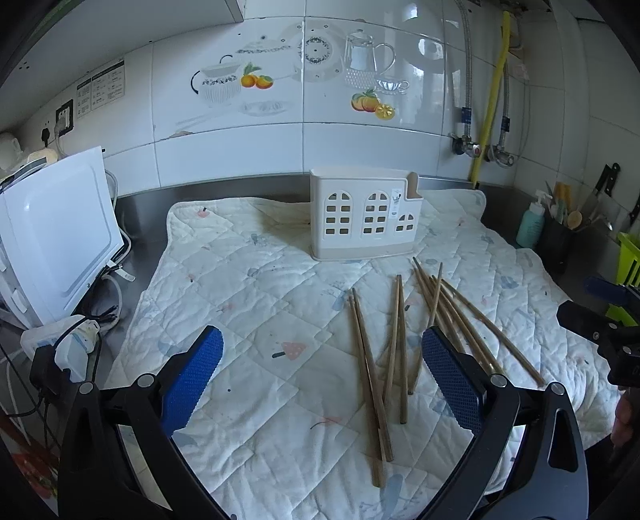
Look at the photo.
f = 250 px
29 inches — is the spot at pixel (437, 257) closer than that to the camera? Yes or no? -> yes
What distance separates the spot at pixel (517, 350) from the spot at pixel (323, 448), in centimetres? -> 26.4
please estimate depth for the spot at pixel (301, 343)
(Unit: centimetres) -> 26.5
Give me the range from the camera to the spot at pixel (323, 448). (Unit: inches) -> 6.4
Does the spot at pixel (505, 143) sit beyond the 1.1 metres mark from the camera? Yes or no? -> no
